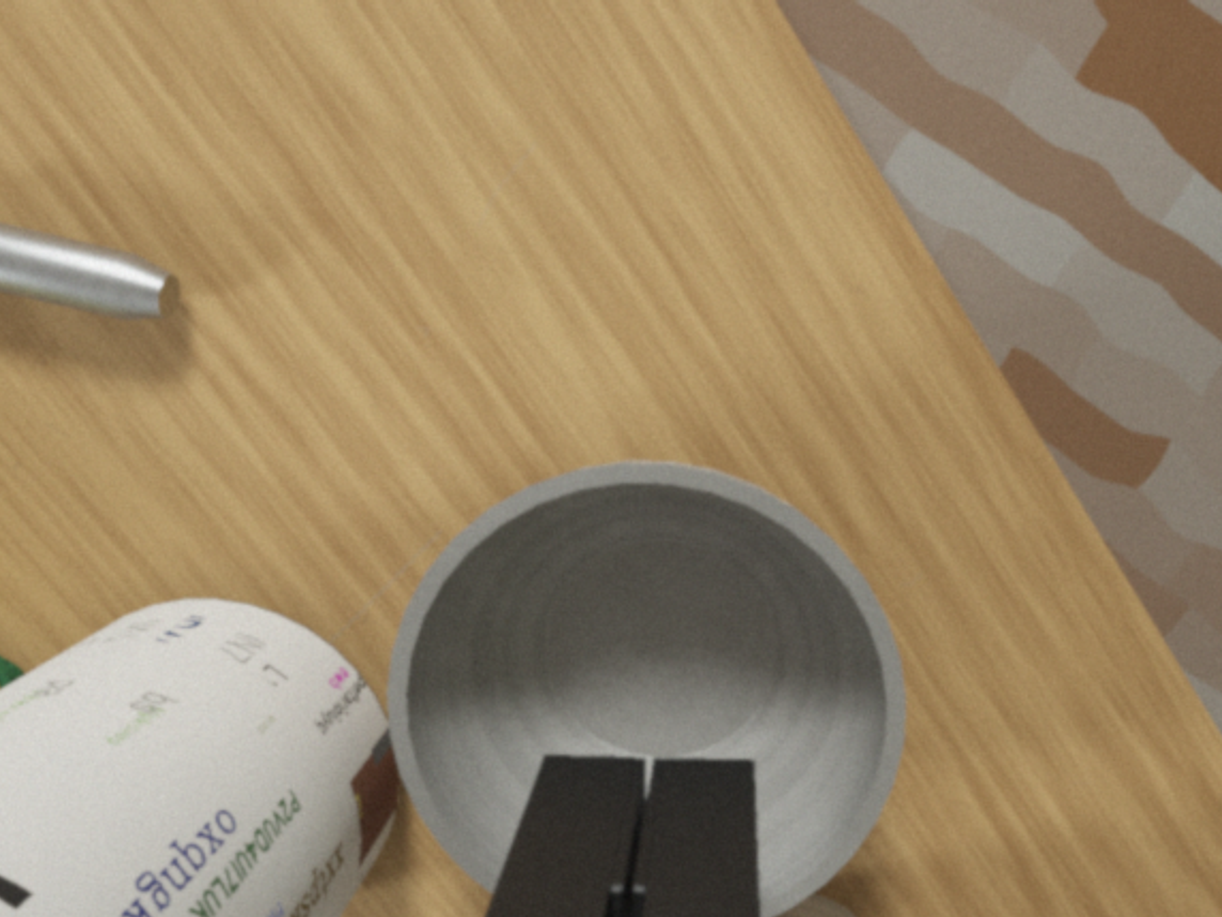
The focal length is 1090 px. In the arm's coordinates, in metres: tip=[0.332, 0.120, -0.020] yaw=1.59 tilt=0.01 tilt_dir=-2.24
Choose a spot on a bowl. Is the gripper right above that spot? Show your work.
Bowl: at (648, 663)
Spot straight below the gripper: (673, 671)
Gap right in the image ≈ -0.004 m
Gap up in the image ≈ 0.001 m
Image right, in the arm's axes = (cos(yaw), sin(yaw)) = (cos(1.59), sin(1.59)) = (-0.019, 1.000)
Image up, in the arm's axes = (-sin(yaw), cos(yaw)) = (-1.000, -0.019)
Move = gap right * image right + gap up * image up = -0.004 * (-0.019, 1.000) + 0.001 * (-1.000, -0.019) = (-0.001, -0.004) m
New position = tip + move = (0.332, 0.120) + (-0.001, -0.004) = (0.331, 0.116) m
Length of the move = sqrt((-0.001)^2 + (-0.004)^2) = 0.004 m
Lined up (within 0.02 m)? 0.004 < 0.02, so yes
